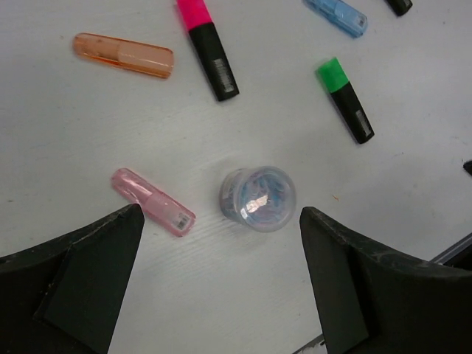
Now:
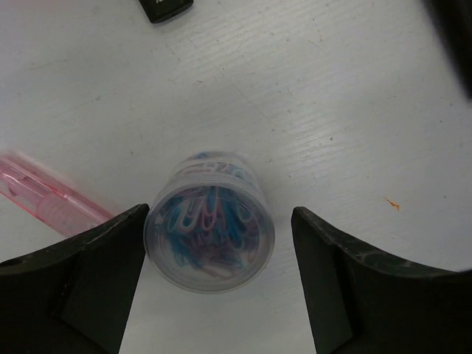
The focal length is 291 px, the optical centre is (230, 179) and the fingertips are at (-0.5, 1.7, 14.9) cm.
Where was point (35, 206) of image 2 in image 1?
[145, 200]
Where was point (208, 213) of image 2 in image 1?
[262, 188]
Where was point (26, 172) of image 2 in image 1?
[140, 179]
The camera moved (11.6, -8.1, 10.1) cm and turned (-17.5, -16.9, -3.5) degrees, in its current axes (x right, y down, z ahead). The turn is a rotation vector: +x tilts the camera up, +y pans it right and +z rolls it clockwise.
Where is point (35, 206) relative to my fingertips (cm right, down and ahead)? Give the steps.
In image 1: (145, 200)
Lens distortion: small
Without the rotation = (145, 200) rotated by (17.5, 16.9, 3.5) degrees = (234, 108)
Shift in x = 234 - 35 = 199 px
Pixels from centre = 234 - 230 = 4 px
Depth = (focal length · move right - pixels from centre · move ahead) / shift = (291 · 11.6 - 4 · 10.1) / 199 = (3375.6 - 40.4) / 199 = 3335.2 / 199 = 16.8 cm
Right of the camera = (x - centre x) · depth / focal length = (35 - 230) · 16.8 / 291 = -11.3 cm
Down from the camera = (y - centre y) · depth / focal length = (206 - 179) · 16.8 / 291 = 1.6 cm
From the fingertips = (right, down, depth) - fingertips = (-11.3, 1.6, 16.8) - (-0.5, 1.7, 14.9) = (-10.8, -0.1, 1.9) cm
Between the fingers? no
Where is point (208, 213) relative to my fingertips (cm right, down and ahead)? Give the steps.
In image 1: (262, 188)
Lens distortion: small
Without the rotation = (262, 188) rotated by (17.5, 16.9, 3.5) degrees = (361, 98)
Shift in x = 361 - 208 = 153 px
Pixels from centre = 361 - 230 = 131 px
Depth = (focal length · move right - pixels from centre · move ahead) / shift = (291 · 11.6 - 131 · 10.1) / 153 = (3375.6 - 1323.1) / 153 = 2052.5 / 153 = 13.4 cm
Right of the camera = (x - centre x) · depth / focal length = (208 - 230) · 13.4 / 291 = -1.0 cm
Down from the camera = (y - centre y) · depth / focal length = (213 - 179) · 13.4 / 291 = 1.6 cm
From the fingertips = (right, down, depth) - fingertips = (-1.0, 1.6, 13.4) - (-0.5, 1.7, 14.9) = (-0.5, -0.1, -1.5) cm
Between the fingers? maybe
